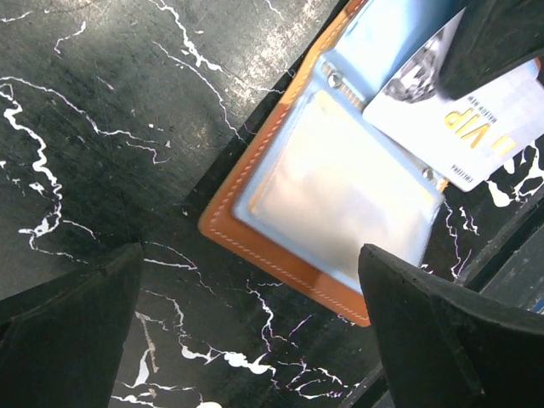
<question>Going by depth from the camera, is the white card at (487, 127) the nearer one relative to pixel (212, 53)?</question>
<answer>no</answer>
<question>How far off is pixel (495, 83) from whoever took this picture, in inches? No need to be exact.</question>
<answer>Looks like 6 inches.</answer>
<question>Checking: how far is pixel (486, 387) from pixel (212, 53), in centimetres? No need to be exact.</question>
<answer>13 centimetres or so.</answer>
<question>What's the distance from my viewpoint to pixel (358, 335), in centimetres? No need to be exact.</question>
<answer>I'd say 22 centimetres.</answer>
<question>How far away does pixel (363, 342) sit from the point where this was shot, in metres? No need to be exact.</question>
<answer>Around 0.22 metres.</answer>
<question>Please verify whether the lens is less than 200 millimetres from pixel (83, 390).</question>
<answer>yes</answer>
